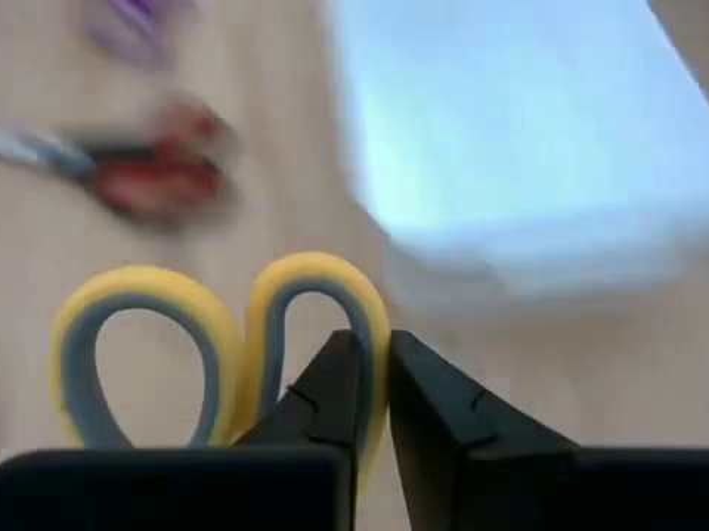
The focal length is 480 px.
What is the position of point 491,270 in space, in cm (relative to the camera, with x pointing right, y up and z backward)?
(6.1, -0.2, -21.6)

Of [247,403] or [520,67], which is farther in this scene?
[520,67]

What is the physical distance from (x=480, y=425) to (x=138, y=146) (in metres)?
0.246

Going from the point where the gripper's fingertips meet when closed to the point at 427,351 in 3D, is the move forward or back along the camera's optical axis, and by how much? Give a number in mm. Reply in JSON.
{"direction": "back", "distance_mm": 18}

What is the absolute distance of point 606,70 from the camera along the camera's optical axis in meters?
0.263

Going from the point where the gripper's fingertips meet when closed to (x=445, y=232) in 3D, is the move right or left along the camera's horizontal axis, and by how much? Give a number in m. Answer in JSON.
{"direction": "right", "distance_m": 0.039}

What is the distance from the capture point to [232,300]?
0.216m

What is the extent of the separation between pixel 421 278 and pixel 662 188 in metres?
0.124

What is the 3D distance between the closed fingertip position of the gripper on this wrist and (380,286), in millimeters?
107

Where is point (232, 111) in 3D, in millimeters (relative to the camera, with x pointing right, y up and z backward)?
(-69, 87, -263)

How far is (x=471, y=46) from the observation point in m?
0.273

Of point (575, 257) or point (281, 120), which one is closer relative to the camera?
point (575, 257)

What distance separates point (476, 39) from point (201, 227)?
0.618 ft

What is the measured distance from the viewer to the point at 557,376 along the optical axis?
0.198 m

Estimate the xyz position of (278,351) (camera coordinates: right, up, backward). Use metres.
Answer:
(-0.016, -0.018, -0.101)

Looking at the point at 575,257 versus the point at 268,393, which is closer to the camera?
the point at 268,393

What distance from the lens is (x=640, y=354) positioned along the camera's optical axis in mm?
201

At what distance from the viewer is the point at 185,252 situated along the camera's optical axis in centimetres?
22.7

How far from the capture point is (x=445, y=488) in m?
0.063

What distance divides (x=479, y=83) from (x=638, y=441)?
0.187 m

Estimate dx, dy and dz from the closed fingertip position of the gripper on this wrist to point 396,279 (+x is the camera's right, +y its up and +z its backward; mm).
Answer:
(15, 13, -107)

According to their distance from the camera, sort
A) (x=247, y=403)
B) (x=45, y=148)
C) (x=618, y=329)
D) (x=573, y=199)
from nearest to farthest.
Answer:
(x=247, y=403)
(x=618, y=329)
(x=573, y=199)
(x=45, y=148)

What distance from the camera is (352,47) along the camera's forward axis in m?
0.276

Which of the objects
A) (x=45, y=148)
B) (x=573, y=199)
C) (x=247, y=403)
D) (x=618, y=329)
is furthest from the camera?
(x=45, y=148)

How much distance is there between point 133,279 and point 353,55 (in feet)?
0.737

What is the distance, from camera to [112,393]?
19.9 cm

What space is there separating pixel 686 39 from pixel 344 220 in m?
0.218
